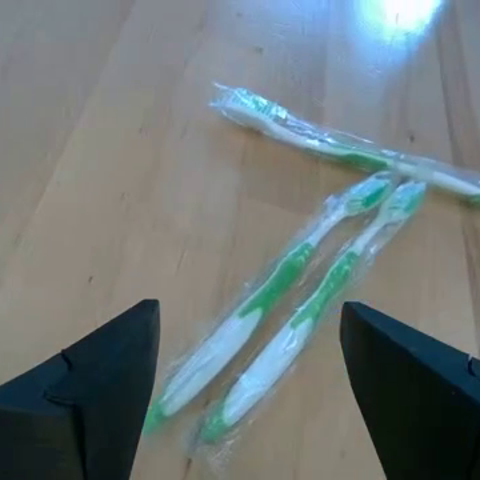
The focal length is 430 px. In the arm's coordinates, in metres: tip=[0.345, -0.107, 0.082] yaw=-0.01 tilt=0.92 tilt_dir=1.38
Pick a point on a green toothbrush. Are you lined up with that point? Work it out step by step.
Green toothbrush: pixel (283, 348)
Spot straight below the gripper: (186, 393)
Gap right in the image ≈ 0.044 m
Gap up in the image ≈ 0.021 m
Image right, in the arm's axes = (cos(yaw), sin(yaw)) = (cos(-0.01), sin(-0.01)) = (1.000, -0.010)
Image up, in the arm's axes = (-sin(yaw), cos(yaw)) = (0.010, 1.000)
Move = gap right × image right + gap up × image up = 0.044 × (1.000, -0.010) + 0.021 × (0.010, 1.000) = (0.044, 0.021) m
New position = tip + move = (0.345, -0.107) + (0.044, 0.021) = (0.389, -0.086) m
Distance to move = √(0.044² + 0.021²) = 0.049 m
Lined up (within 0.02 m)? 0.049 ≥ 0.02, so no
